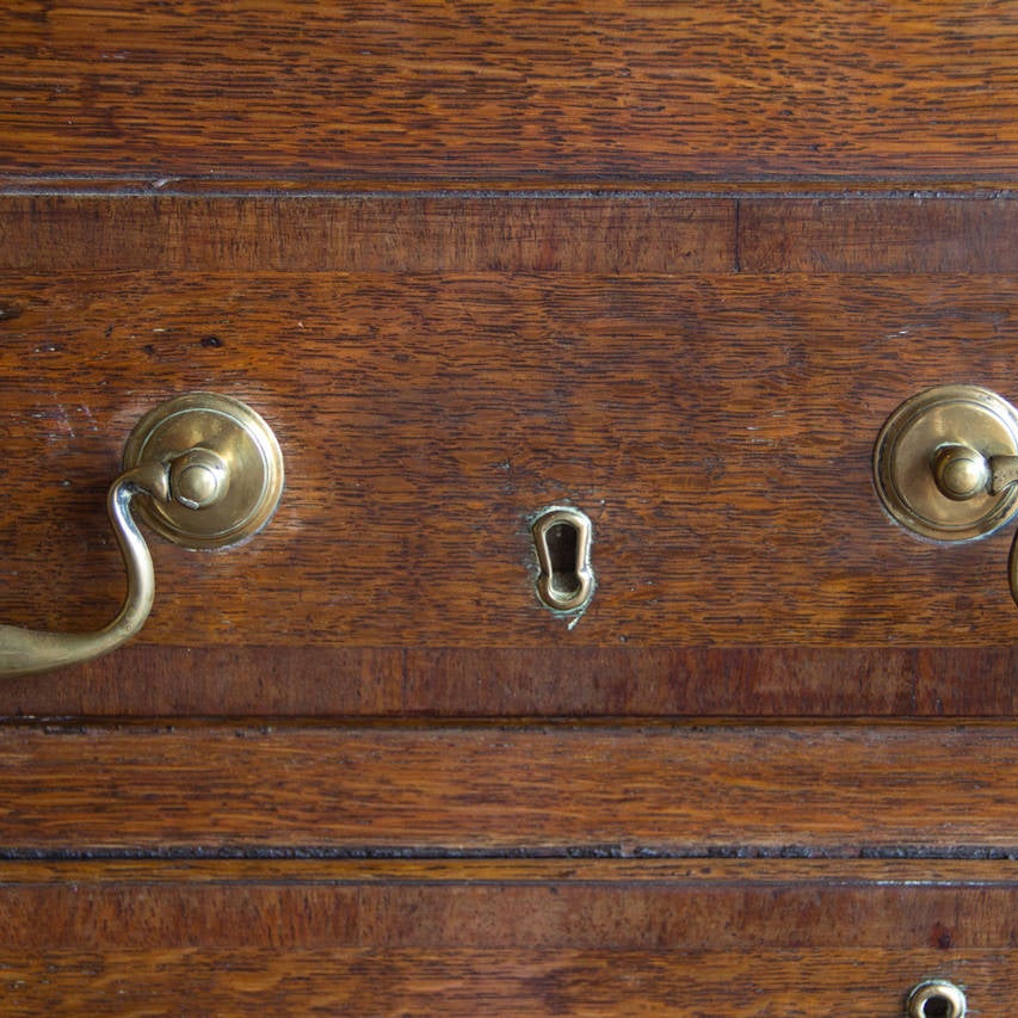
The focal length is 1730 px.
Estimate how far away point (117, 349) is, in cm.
39.7
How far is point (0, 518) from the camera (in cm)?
40.1
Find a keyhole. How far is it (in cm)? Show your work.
Location: (562, 559)
Endpoints: (560, 506), (567, 610)
Apparent size = sqrt((567 - 560)**2 + (610 - 506)**2) = 104 px
Physical size ~ 2.4 cm
Depth = focal length * physical size / apparent size = 1730 * 2.4 / 104 = 39.9 cm
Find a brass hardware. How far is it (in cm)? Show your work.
Location: (943, 457)
Endpoints: (915, 532), (982, 388)
Apparent size = sqrt((982 - 915)**2 + (532 - 388)**2) = 159 px
Physical size ~ 3.6 cm
Depth = focal length * physical size / apparent size = 1730 * 3.6 / 159 = 39.2 cm
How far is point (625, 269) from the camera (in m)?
0.398
